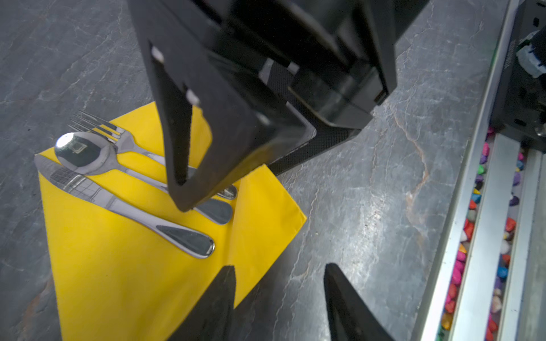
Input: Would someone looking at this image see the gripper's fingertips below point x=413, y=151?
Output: Yes.
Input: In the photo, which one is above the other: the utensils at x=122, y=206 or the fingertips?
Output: The utensils at x=122, y=206.
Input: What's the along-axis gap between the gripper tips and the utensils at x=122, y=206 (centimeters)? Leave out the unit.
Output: 7.1
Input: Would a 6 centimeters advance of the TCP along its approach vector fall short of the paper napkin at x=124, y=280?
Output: No.
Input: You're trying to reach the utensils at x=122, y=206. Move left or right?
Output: left
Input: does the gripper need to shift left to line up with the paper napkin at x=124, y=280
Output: Yes.
